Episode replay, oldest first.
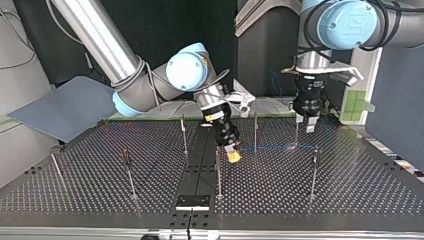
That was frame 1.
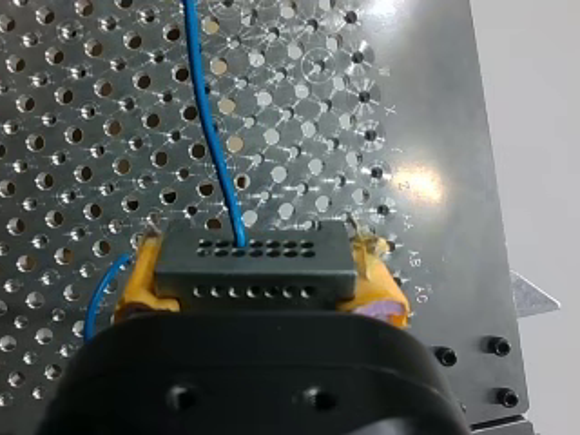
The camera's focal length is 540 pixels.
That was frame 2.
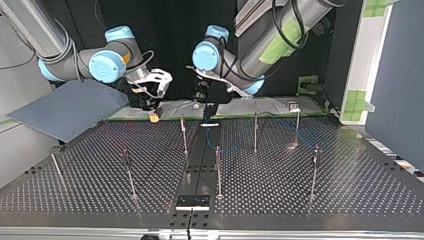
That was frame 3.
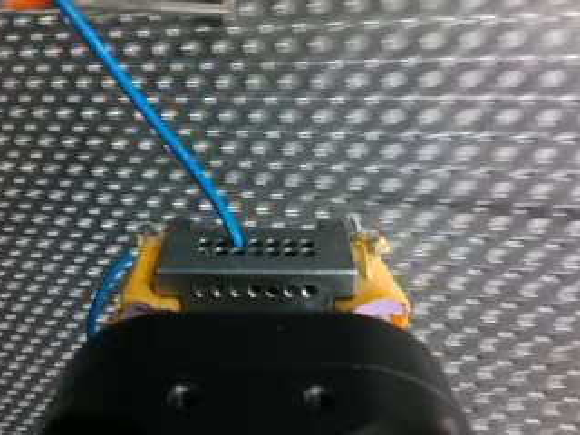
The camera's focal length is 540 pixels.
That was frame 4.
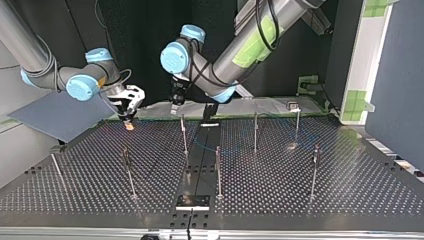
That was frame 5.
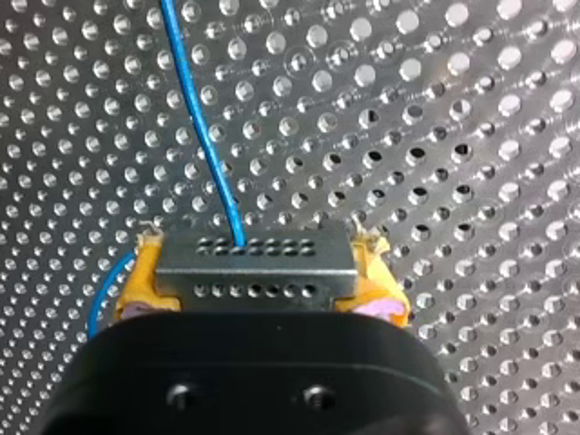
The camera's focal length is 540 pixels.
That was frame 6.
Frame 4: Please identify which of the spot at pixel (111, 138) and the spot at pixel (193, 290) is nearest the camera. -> spot at pixel (193, 290)
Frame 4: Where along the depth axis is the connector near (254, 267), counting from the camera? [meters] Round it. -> 0.12
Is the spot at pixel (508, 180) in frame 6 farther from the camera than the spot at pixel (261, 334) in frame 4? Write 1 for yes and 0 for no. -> 1
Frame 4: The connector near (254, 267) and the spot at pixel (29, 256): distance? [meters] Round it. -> 0.39
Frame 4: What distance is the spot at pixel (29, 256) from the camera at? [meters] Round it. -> 0.45
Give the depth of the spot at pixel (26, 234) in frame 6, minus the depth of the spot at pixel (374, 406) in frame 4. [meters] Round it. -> 0.32
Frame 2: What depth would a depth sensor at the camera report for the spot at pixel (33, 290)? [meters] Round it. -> 0.30
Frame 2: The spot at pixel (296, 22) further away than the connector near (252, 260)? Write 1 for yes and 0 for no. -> 1
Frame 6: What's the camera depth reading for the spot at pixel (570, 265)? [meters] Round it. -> 0.29
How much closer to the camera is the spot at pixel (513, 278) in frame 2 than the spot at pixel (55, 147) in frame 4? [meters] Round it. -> 0.06
